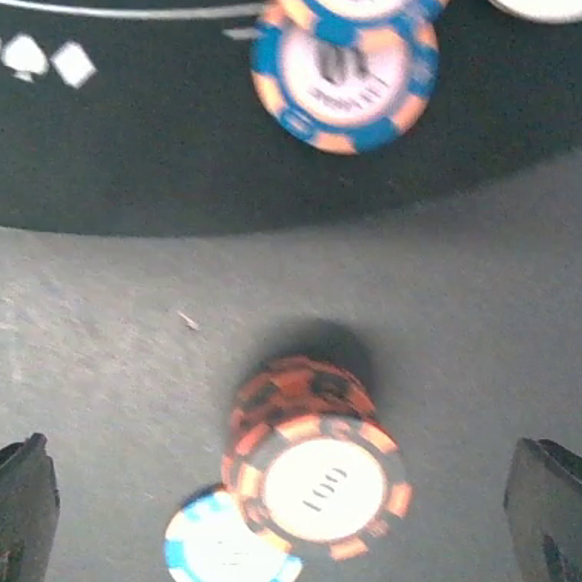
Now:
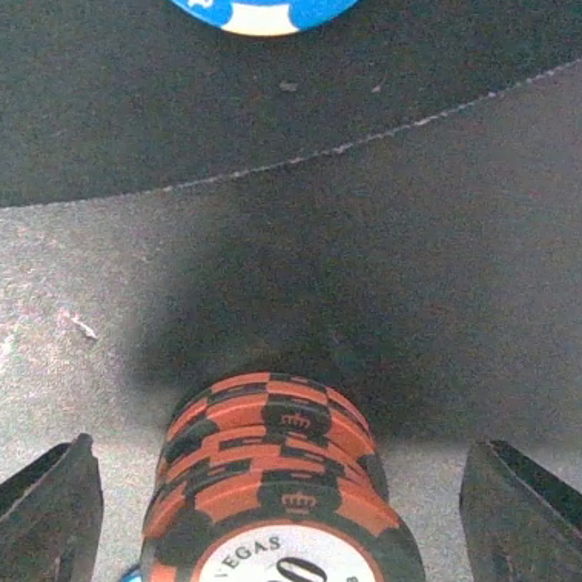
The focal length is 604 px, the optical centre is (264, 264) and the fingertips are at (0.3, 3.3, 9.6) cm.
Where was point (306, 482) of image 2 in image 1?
[344, 417]
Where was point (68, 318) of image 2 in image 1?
[179, 314]
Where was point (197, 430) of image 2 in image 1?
[266, 391]
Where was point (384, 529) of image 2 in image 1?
[389, 450]
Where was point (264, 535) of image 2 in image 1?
[317, 448]
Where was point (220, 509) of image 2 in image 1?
[293, 432]
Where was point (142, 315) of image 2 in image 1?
[229, 316]
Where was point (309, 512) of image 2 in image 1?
[346, 436]
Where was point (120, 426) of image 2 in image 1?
[203, 390]
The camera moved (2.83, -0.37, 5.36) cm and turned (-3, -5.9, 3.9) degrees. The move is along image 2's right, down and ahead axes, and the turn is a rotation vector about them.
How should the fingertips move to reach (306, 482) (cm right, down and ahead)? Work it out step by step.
Same point in image 1: (344, 417)
Lens distortion: small
Corrected for the turn = (344, 417) rotated by (3, 5.9, -3.9) degrees = (416, 379)
Parallax in x = 416 - 306 = 110 px
Pixels from centre = 416 - 264 = 152 px
Depth = (focal length * move right - pixels from centre * move ahead) / parallax = (604 * 2.83 - 152 * 5.36) / 110 = (1709.32 - 814.72) / 110 = 894.6 / 110 = 8.1 cm
Right of the camera = (x - centre x) * depth / focal length = (306 - 264) * 8.1 / 604 = 0.6 cm
Down from the camera = (y - centre y) * depth / focal length = (482 - 264) * 8.1 / 604 = 2.9 cm
From the fingertips = (right, down, depth) - fingertips = (0.6, 2.9, 8.1) - (0.3, 3.3, 9.6) = (0.3, -0.4, -1.5) cm
Between the fingers? yes
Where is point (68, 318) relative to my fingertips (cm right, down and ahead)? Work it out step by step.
Same point in image 1: (179, 314)
Lens distortion: small
Corrected for the turn = (179, 314) rotated by (3, 5.9, -3.9) degrees = (244, 285)
Parallax in x = 244 - 68 = 176 px
Pixels from centre = 244 - 264 = -20 px
Depth = (focal length * move right - pixels from centre * move ahead) / parallax = (604 * 2.83 - (-20) * 5.36) / 176 = (1709.32 - (-107.2)) / 176 = 1816.52 / 176 = 10.3 cm
Right of the camera = (x - centre x) * depth / focal length = (68 - 264) * 10.3 / 604 = -3.3 cm
Down from the camera = (y - centre y) * depth / focal length = (318 - 264) * 10.3 / 604 = 0.9 cm
From the fingertips = (right, down, depth) - fingertips = (-3.3, 0.9, 10.3) - (0.3, 3.3, 9.6) = (-3.6, -2.4, 0.7) cm
Between the fingers? no
